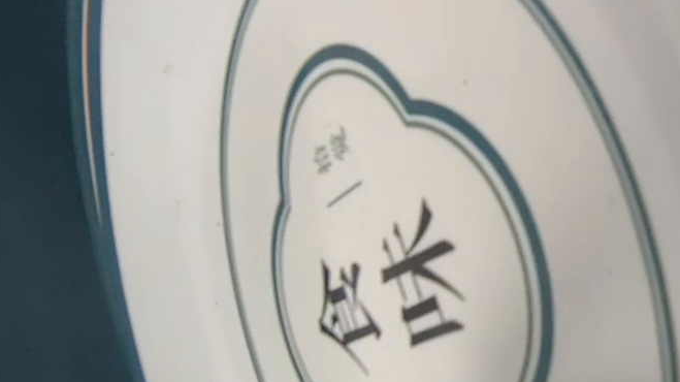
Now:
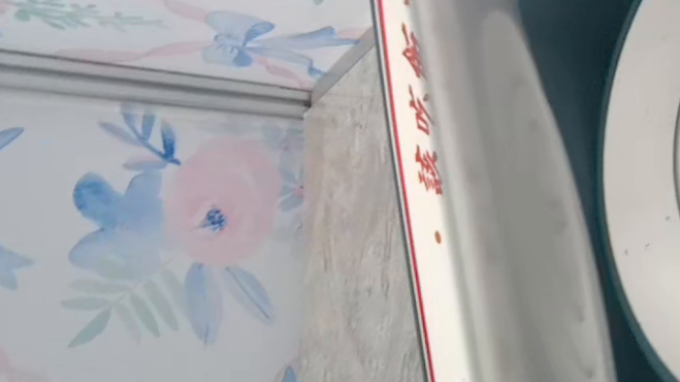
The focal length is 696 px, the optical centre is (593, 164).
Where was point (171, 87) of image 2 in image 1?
out of view
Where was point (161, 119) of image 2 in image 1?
out of view
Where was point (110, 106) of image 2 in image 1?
out of view
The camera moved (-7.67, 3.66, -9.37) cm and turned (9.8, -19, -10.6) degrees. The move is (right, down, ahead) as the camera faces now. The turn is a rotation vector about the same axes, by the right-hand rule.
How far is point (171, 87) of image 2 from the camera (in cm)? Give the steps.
Match in image 1: out of view, so can't triangulate
Estimated depth ≈ 79.5 cm
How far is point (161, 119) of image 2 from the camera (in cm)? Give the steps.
Match in image 1: out of view, so can't triangulate
Estimated depth ≈ 80.3 cm
